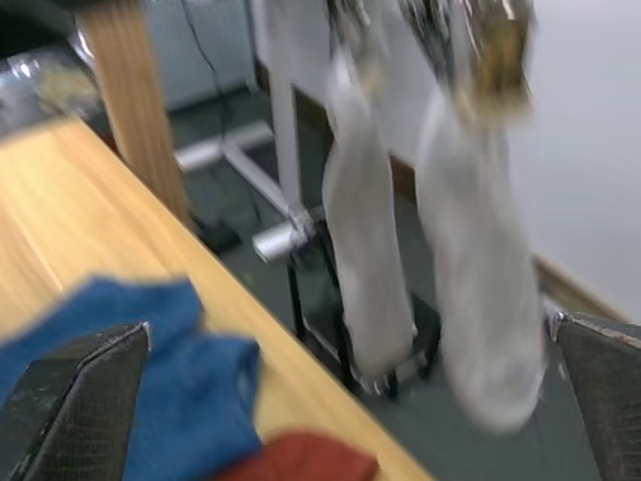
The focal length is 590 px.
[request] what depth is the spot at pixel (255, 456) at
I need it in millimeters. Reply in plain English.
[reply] The camera is 292 millimeters from the spot at pixel (255, 456).
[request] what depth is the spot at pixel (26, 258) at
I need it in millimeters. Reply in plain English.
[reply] The camera is 422 millimeters from the spot at pixel (26, 258).
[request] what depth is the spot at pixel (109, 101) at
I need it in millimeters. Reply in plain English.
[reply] The camera is 494 millimeters from the spot at pixel (109, 101).
